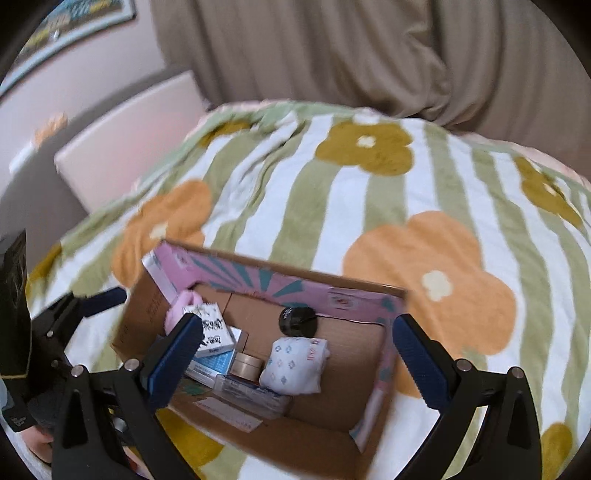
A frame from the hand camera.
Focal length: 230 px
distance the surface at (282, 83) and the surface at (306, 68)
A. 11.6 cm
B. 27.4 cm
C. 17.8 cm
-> A
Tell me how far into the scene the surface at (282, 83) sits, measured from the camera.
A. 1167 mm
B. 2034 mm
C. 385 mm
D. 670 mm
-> D
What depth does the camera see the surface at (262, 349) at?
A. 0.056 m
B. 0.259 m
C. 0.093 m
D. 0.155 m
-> B
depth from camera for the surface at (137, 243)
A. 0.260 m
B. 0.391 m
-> B
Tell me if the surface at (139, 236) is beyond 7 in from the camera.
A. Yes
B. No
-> A
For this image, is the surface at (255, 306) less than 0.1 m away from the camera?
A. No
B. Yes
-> A
